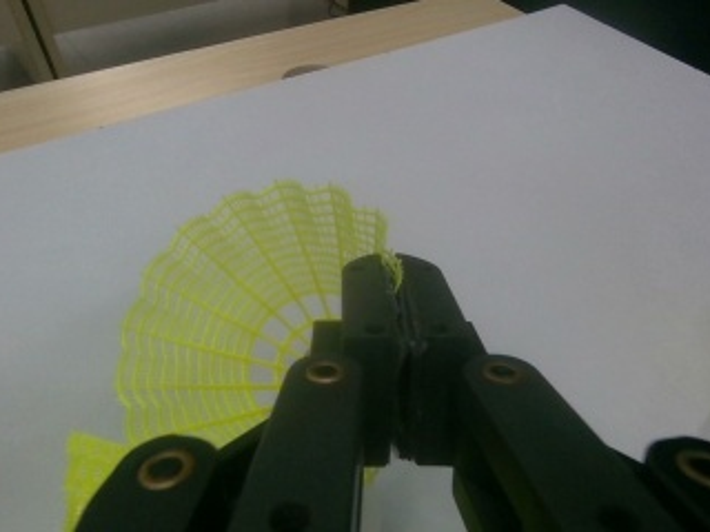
deeper object, the surface at (493, 94) vs the surface at (582, 302) ... the surface at (493, 94)
viewer distance to the surface at (622, 251) ... 24 centimeters
shallower of the surface at (191, 202) and the surface at (147, 76) ... the surface at (191, 202)
camera-to-surface at (622, 353) distance ... 20 centimeters
